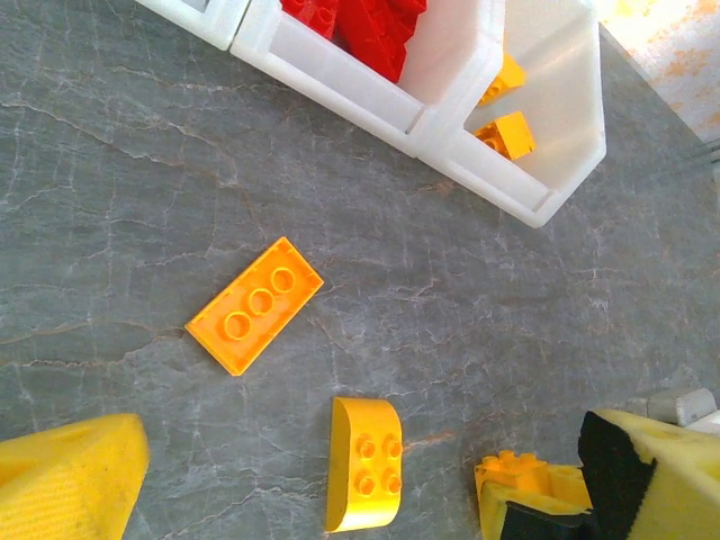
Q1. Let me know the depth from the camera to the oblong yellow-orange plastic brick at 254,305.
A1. The camera is 0.208 meters from the oblong yellow-orange plastic brick at 254,305.

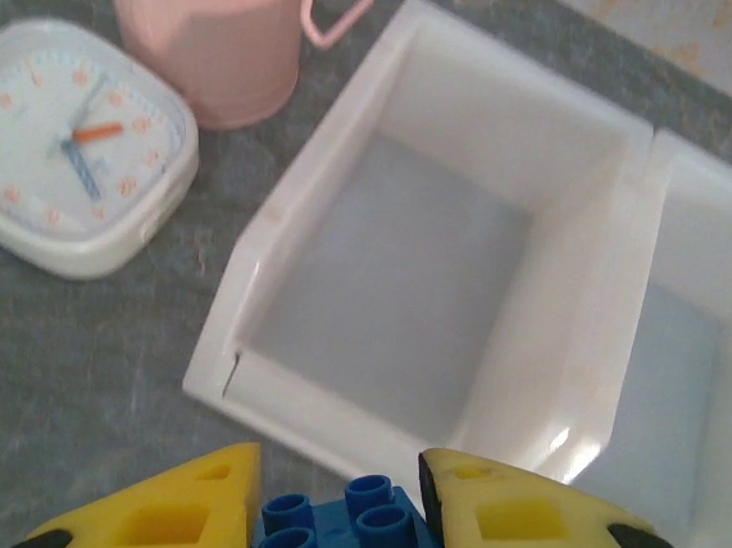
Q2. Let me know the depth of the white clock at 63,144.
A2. The camera is 0.198 meters from the white clock at 63,144.

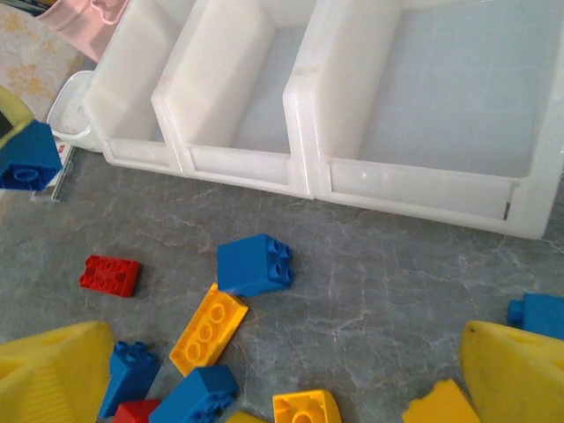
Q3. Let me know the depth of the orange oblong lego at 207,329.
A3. The camera is 0.250 meters from the orange oblong lego at 207,329.

